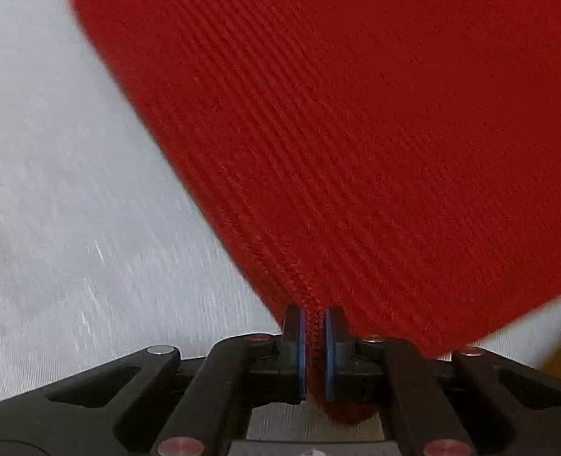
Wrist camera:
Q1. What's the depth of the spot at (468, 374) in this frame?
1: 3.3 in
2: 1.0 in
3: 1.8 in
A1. 1

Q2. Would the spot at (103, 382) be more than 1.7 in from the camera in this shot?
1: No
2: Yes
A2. 2

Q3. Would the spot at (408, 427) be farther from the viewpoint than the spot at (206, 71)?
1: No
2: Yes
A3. 1

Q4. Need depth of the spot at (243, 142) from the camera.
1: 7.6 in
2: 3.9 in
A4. 1

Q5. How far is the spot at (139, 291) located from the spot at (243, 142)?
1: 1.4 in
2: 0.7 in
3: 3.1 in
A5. 3

